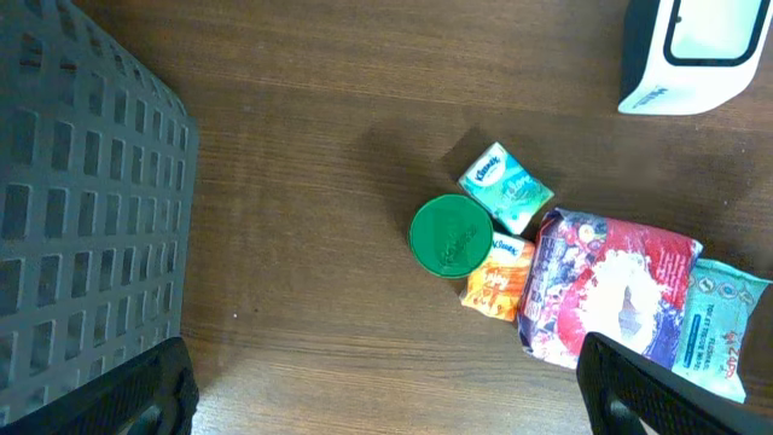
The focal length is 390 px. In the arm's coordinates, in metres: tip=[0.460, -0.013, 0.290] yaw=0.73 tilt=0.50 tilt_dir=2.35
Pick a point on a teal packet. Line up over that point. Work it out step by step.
Teal packet: at (498, 181)
Where the gripper would land: (396, 266)
Error right in the image ≈ 0.093 m
Error up in the image ≈ 0.080 m
Image right, in the arm's axes = (cos(yaw), sin(yaw)) = (cos(0.73), sin(0.73)) = (0.745, 0.667)
Image up, in the arm's axes = (-sin(yaw), cos(yaw)) = (-0.667, 0.745)
Move = error right * image right + error up * image up = 0.093 * (0.745, 0.667) + 0.080 * (-0.667, 0.745) = (0.016, 0.122) m
New position = tip + move = (0.460, -0.013) + (0.016, 0.122) = (0.476, 0.109) m
Length of the move = sqrt(0.016^2 + 0.122^2) = 0.123 m
Already lined up (within 0.02 m)? 0.123 >= 0.02, so no
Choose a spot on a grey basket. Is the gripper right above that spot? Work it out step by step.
Grey basket: at (100, 133)
Where the gripper would land: (396, 266)
Error right in the image ≈ -0.189 m
Error up in the image ≈ 0.094 m
Image right, in the arm's axes = (cos(yaw), sin(yaw)) = (cos(0.73), sin(0.73)) = (0.745, 0.667)
Image up, in the arm's axes = (-sin(yaw), cos(yaw)) = (-0.667, 0.745)
Move = error right * image right + error up * image up = -0.189 * (0.745, 0.667) + 0.094 * (-0.667, 0.745) = (-0.204, -0.056) m
New position = tip + move = (0.460, -0.013) + (-0.204, -0.056) = (0.256, -0.069) m
Length of the move = sqrt((-0.204)^2 + (-0.056)^2) = 0.212 m
Lined up (within 0.02 m)? 0.212 >= 0.02, so no
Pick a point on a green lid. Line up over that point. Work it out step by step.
Green lid: at (452, 230)
Where the gripper would land: (396, 266)
Error right in the image ≈ 0.045 m
Error up in the image ≈ 0.035 m
Image right, in the arm's axes = (cos(yaw), sin(yaw)) = (cos(0.73), sin(0.73)) = (0.745, 0.667)
Image up, in the arm's axes = (-sin(yaw), cos(yaw)) = (-0.667, 0.745)
Move = error right * image right + error up * image up = 0.045 * (0.745, 0.667) + 0.035 * (-0.667, 0.745) = (0.010, 0.056) m
New position = tip + move = (0.460, -0.013) + (0.010, 0.056) = (0.470, 0.043) m
Length of the move = sqrt(0.010^2 + 0.056^2) = 0.057 m
Already lined up (within 0.02 m)? 0.057 >= 0.02, so no
